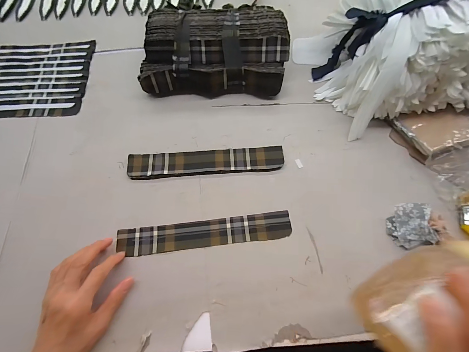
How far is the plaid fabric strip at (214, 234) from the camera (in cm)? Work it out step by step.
Endpoints: (116, 244), (290, 224)
True size ≈ 26.7 cm
Size in the image = √((290 − 116)² + (244 − 224)²) = 175 px
Focal length ≈ 230 px
Depth = focal length × true size / size in the image = 230 × 26.7 / 175 = 35.1 cm
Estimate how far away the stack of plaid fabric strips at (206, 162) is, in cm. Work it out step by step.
Endpoints: (127, 167), (284, 158)
True size ≈ 26.7 cm
Size in the image = √((284 − 127)² + (167 − 158)²) = 157 px
Depth = focal length × true size / size in the image = 230 × 26.7 / 157 = 39.1 cm
